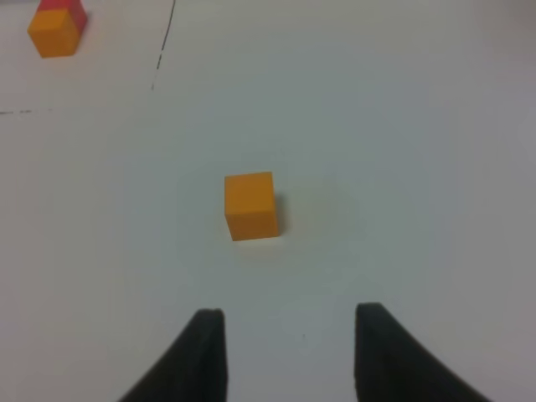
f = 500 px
The lateral offset of the orange cube from the gripper fingertips is 1.6 centimeters left.
The orange cube is at a depth of 39.0 centimeters.
